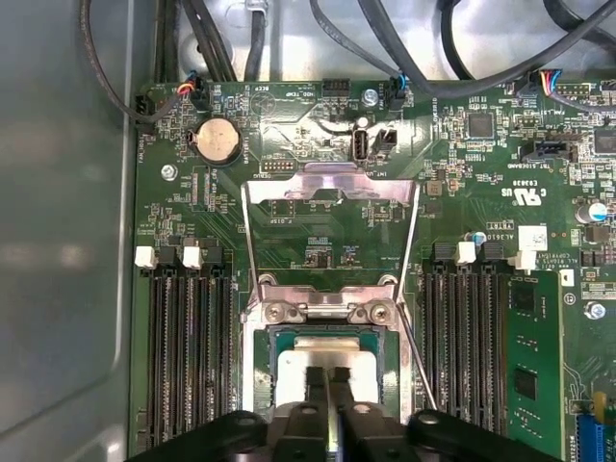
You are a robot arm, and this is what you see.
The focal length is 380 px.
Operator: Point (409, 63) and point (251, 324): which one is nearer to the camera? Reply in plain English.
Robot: Point (409, 63) is nearer the lens.
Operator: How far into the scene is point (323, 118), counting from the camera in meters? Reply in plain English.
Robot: Depth: 0.180 meters.
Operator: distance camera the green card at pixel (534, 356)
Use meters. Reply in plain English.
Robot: The depth is 0.148 meters.
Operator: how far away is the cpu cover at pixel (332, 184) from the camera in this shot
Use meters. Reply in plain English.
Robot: About 0.170 meters.
